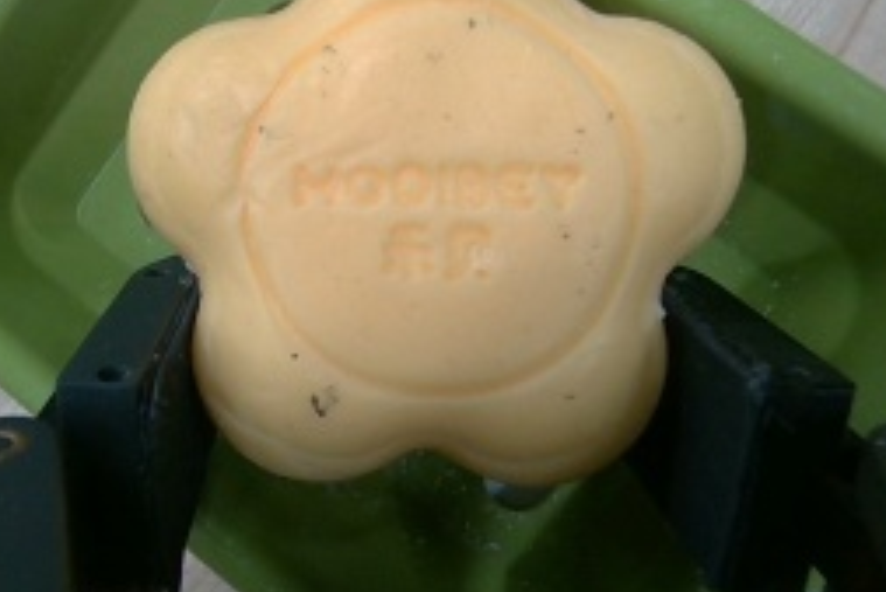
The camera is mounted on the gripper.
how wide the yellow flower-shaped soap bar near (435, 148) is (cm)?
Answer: 5.3cm
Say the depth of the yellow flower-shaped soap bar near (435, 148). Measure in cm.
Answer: 6.3cm
